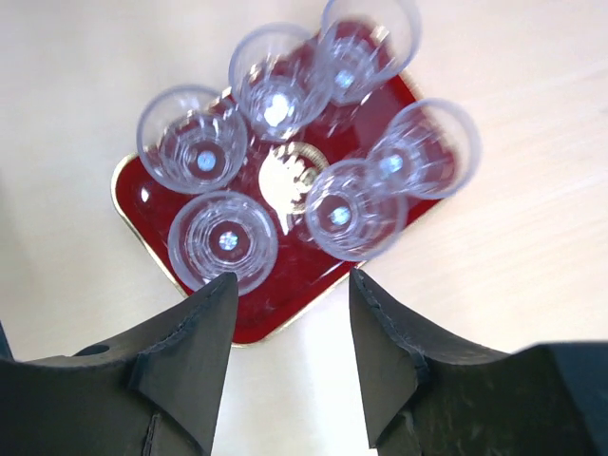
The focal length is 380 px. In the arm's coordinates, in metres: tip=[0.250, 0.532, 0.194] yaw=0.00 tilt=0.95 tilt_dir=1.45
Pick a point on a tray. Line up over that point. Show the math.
Tray: pixel (305, 273)
Going straight down, the gripper lands at: (269, 268)
Offset right in the picture ~ 0.029 m
Offset up in the picture ~ -0.004 m
Picture right, in the arm's axes = (cos(yaw), sin(yaw)) = (cos(0.00), sin(0.00)) = (1.000, 0.000)
Picture up, in the arm's axes = (-sin(yaw), cos(yaw)) = (0.000, 1.000)
Move = offset right * picture right + offset up * picture up = 0.029 * (1.000, 0.000) + (-0.004) * (0.000, 1.000) = (0.029, -0.004) m
Goal = tip + move = (0.250, 0.532) + (0.029, -0.004) = (0.279, 0.528) m
Distance to move = sqrt(0.029**2 + (-0.004)**2) = 0.029 m
Lined up to begin with (within 0.02 m)? 0.029 >= 0.02, so no
